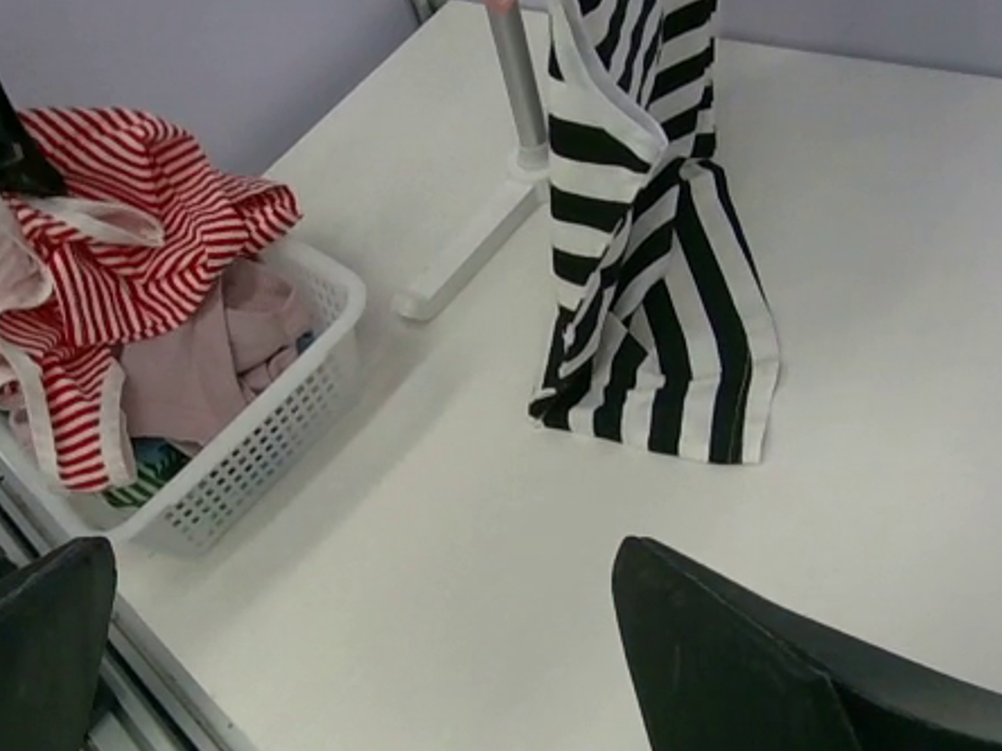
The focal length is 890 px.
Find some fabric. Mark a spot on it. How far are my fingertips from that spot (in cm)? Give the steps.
Where the fingertips would meet: at (361, 553), depth ≈ 14.9 cm
Fabric: at (44, 294), depth ≈ 58.3 cm
Ahead = object depth − fingertip depth = 58.3 − 14.9 = 43.4 cm
Right of the fingertips ≈ -21.5 cm
Down from the fingertips ≈ -11.5 cm
Total distance = √(ahead² + right² + down²) = √(43.4² + (-21.5)² + (-11.5)²) = 49.8 cm
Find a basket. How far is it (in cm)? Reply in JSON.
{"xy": [224, 479], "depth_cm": 60.1}
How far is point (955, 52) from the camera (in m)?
0.656
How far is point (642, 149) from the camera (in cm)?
44.0
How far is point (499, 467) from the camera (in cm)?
61.3
